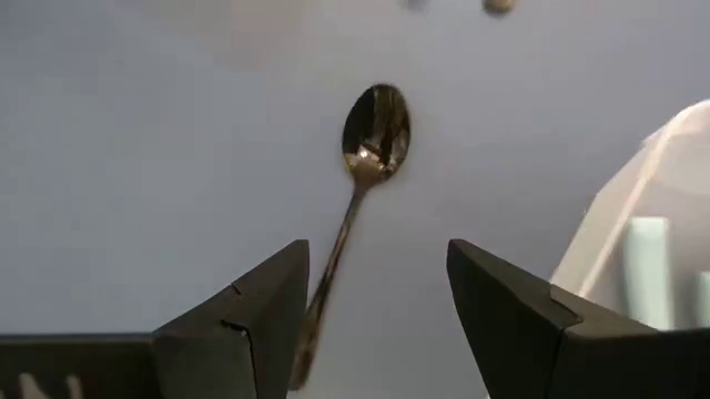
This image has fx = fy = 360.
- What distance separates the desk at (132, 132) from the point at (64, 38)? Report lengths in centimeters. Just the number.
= 12.7
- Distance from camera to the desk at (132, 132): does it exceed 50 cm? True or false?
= False
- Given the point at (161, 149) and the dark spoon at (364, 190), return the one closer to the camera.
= dark spoon at (364, 190)
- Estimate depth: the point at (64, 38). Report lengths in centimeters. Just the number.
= 30.2
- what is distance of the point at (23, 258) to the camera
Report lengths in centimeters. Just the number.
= 26.4
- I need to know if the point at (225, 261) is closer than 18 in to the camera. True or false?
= True
